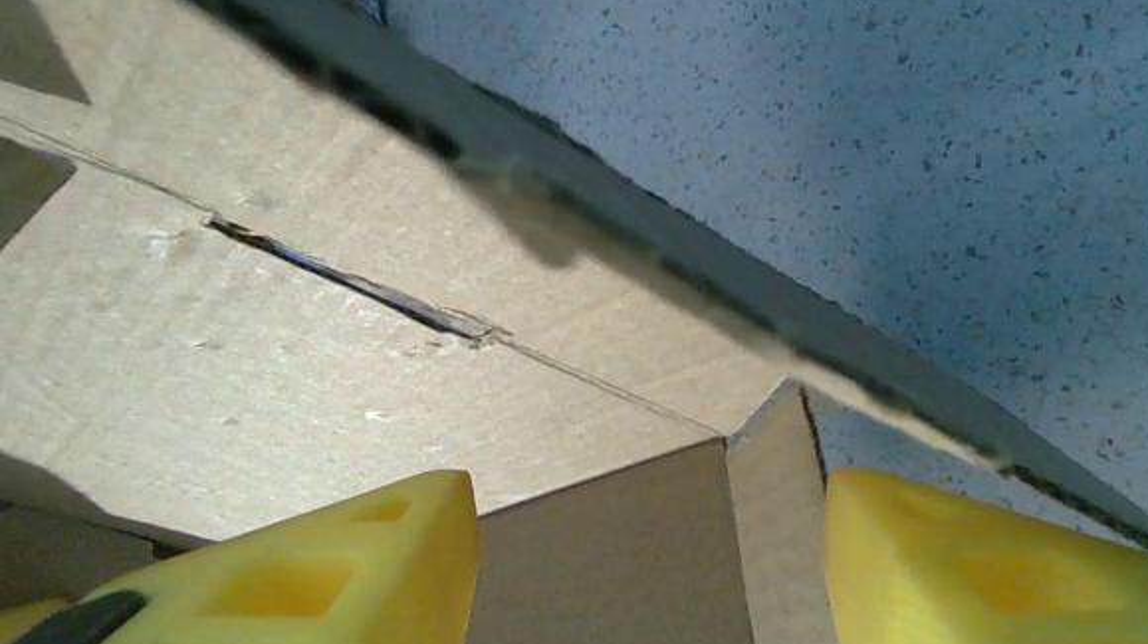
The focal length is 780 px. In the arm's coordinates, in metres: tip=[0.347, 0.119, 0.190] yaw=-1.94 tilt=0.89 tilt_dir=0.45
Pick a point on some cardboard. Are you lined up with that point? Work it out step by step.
Cardboard: at (310, 274)
Going straight down, the gripper lands at: (793, 465)
Error right in the image ≈ -0.037 m
Error up in the image ≈ 0.030 m
Image right, in the arm's axes = (cos(yaw), sin(yaw)) = (cos(-1.94), sin(-1.94)) = (-0.361, -0.933)
Image up, in the arm's axes = (-sin(yaw), cos(yaw)) = (0.933, -0.361)
Move = error right * image right + error up * image up = -0.037 * (-0.361, -0.933) + 0.030 * (0.933, -0.361) = (0.041, 0.024) m
Goal = tip + move = (0.347, 0.119) + (0.041, 0.024) = (0.388, 0.143) m
Distance to move = sqrt(0.041^2 + 0.024^2) = 0.048 m
Lined up (within 0.02 m)? 0.048 >= 0.02, so no
